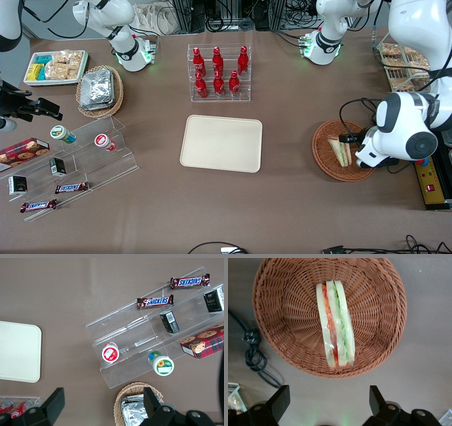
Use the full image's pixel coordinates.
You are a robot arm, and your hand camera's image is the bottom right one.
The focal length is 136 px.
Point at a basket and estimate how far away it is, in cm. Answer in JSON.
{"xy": [280, 310], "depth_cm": 30.3}
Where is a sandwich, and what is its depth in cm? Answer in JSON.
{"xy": [334, 325], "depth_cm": 23.0}
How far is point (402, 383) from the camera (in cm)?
40.5
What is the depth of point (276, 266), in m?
0.230
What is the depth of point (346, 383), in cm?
42.8
